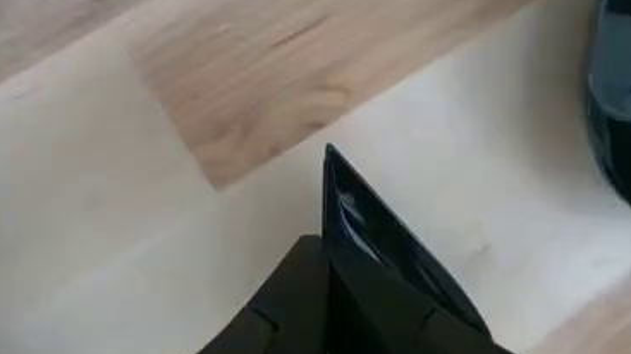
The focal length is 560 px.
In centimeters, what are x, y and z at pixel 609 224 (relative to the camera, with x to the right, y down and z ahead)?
(8.6, 1.4, 16.9)

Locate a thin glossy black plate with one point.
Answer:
(384, 258)

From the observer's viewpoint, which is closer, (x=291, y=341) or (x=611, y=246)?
(x=291, y=341)

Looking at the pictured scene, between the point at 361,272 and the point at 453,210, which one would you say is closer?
the point at 361,272

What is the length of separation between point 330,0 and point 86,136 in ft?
0.203

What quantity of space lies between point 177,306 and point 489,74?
96mm

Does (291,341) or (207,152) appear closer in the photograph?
(291,341)

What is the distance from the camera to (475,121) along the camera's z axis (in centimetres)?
14.6

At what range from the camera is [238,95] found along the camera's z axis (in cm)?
12.5

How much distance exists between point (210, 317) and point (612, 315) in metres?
0.125

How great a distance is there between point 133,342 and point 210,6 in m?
0.081

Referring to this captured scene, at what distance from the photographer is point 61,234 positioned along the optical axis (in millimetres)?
120

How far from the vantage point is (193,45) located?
0.390ft

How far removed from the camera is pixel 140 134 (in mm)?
120

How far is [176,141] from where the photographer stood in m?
0.123

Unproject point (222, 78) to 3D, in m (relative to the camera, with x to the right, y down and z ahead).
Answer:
(-0.021, -0.022, 0.123)

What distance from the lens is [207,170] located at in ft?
0.416

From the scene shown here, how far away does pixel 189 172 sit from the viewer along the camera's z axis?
126 mm
